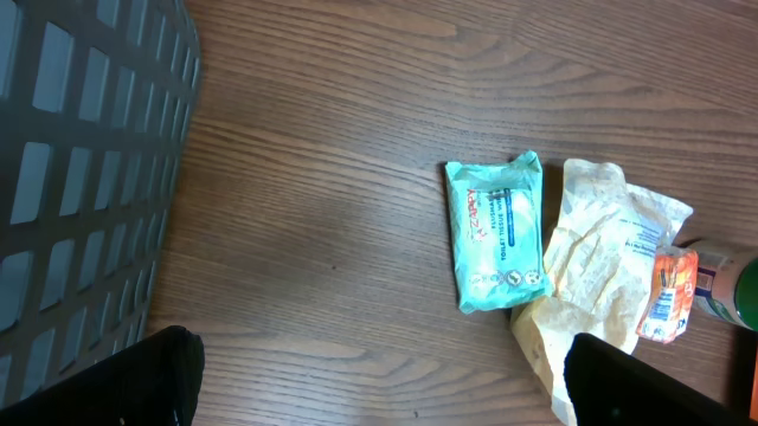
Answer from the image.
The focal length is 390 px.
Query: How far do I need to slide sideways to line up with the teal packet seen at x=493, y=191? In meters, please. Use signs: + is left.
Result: -0.089
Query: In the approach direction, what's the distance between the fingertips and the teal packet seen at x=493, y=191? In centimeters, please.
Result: 21.2
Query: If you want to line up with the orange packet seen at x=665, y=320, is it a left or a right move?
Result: right
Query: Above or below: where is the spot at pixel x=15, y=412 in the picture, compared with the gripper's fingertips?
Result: below
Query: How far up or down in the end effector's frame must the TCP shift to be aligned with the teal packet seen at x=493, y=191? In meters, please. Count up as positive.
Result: -0.046
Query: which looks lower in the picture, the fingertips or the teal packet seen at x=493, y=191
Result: the fingertips
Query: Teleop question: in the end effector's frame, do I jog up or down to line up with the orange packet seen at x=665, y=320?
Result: down
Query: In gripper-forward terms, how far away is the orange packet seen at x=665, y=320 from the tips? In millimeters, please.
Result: 170
